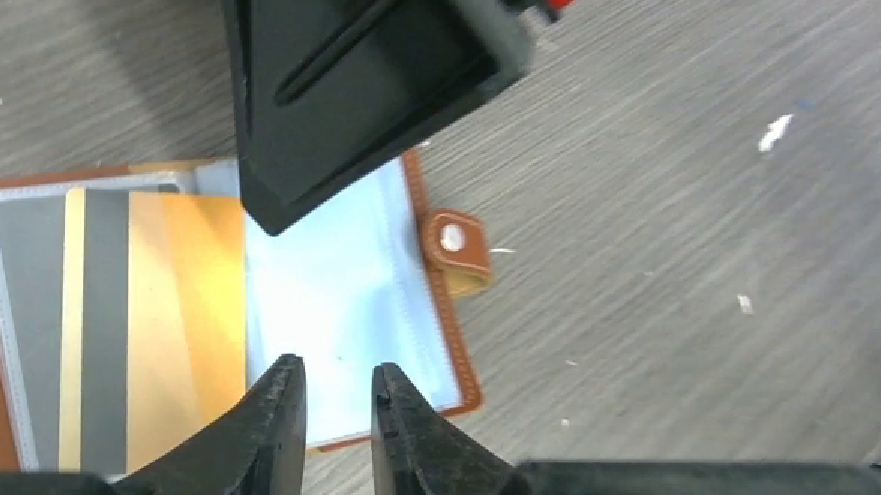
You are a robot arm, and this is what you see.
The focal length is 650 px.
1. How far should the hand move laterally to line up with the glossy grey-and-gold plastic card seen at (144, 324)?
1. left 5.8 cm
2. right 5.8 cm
1
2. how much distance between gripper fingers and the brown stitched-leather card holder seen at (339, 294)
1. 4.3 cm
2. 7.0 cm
2
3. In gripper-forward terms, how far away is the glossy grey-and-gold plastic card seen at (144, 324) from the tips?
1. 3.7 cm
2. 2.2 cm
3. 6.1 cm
1
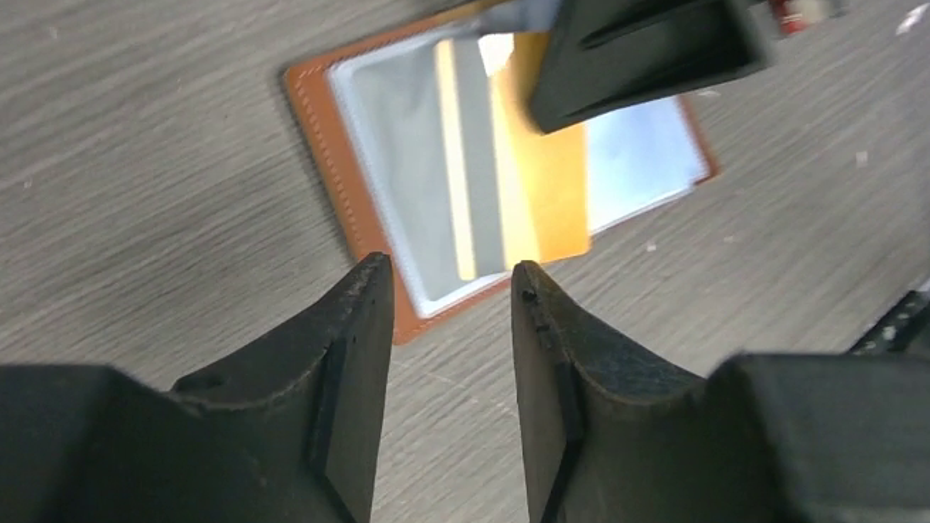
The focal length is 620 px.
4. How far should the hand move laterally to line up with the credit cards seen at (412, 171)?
left 1.3 cm
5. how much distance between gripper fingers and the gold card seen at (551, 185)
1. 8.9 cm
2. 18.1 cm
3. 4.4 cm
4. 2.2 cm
1
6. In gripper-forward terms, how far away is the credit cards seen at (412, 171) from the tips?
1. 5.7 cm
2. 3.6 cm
1
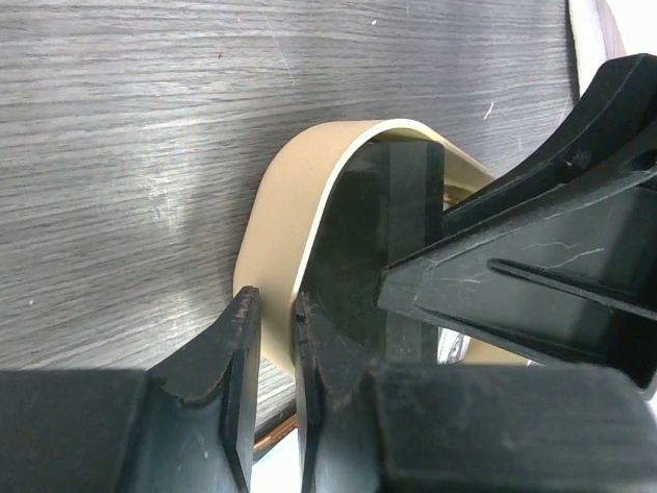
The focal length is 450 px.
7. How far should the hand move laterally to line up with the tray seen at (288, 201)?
right 0.5 cm
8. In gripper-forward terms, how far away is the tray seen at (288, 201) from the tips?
2.0 cm
